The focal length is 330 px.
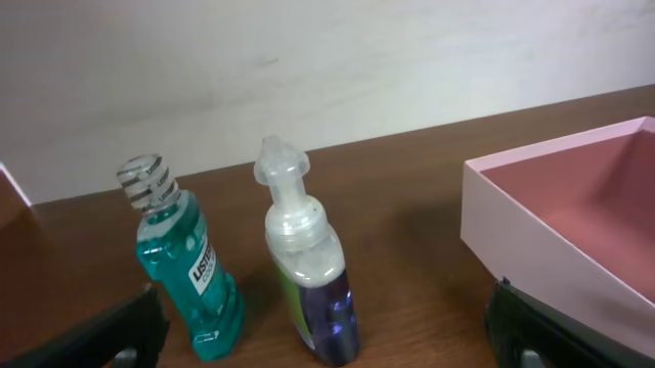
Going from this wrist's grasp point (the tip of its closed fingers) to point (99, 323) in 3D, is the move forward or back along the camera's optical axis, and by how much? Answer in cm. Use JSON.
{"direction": "back", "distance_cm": 2.5}

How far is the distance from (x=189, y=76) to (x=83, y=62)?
6.52 inches

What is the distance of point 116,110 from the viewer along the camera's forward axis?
1.877 ft

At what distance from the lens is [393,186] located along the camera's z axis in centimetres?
47.4

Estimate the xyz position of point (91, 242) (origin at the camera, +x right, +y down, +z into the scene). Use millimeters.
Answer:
(-353, 86, 489)

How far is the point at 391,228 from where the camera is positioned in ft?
1.301

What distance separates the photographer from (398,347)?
26.8cm

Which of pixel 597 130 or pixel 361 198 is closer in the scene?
pixel 597 130

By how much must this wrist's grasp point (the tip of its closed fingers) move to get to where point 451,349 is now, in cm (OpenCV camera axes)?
(9.7, 9.5, 16.3)

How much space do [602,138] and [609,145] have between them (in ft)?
0.044

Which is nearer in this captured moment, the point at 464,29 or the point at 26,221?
the point at 464,29

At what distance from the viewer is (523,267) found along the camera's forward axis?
25.7cm

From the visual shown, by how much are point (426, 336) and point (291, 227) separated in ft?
0.502

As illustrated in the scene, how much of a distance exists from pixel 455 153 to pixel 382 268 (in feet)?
0.882

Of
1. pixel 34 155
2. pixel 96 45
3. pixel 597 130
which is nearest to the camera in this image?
pixel 597 130

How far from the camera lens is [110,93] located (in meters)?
0.557

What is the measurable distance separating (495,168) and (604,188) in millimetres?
149

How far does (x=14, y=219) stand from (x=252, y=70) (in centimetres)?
52.0

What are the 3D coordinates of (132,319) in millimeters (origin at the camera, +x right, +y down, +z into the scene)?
(-47, 32, 79)

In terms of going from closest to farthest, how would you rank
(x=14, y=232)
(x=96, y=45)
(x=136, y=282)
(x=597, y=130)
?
(x=597, y=130) → (x=136, y=282) → (x=96, y=45) → (x=14, y=232)

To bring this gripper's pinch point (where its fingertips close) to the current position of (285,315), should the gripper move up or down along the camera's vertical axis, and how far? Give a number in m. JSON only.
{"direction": "down", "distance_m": 0.090}

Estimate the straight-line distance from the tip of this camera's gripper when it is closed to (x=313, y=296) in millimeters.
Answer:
134

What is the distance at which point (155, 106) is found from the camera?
0.574m

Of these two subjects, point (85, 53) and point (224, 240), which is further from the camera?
point (85, 53)

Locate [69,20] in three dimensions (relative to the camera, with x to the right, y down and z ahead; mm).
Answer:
(-396, -251, 501)

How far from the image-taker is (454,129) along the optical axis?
23.82 inches

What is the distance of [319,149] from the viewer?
631 millimetres
